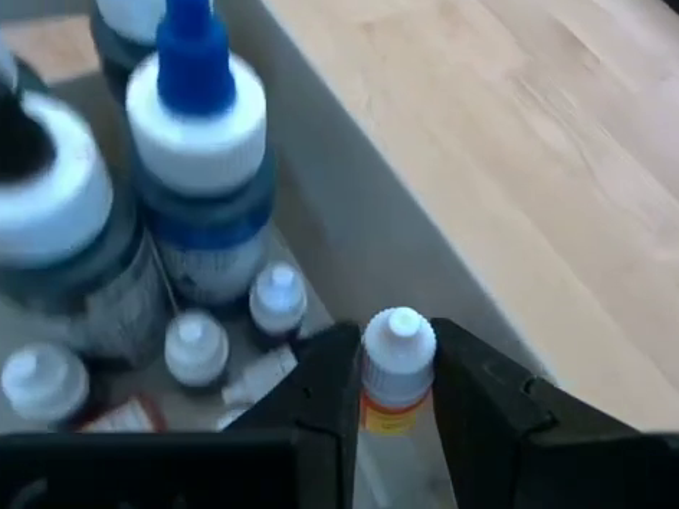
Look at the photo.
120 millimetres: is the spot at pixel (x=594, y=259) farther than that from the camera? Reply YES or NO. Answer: YES
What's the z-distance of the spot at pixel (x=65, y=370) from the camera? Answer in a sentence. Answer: It's about 131 millimetres away.
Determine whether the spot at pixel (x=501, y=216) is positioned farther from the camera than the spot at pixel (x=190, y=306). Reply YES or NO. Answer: YES
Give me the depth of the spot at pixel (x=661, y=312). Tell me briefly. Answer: Maybe 213 millimetres.
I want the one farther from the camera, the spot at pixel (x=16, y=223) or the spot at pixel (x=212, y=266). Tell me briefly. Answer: The spot at pixel (x=212, y=266), by depth.
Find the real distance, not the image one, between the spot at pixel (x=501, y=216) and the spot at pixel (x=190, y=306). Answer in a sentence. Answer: I get 146 millimetres.
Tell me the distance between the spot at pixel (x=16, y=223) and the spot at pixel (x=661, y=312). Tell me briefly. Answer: Around 249 millimetres.
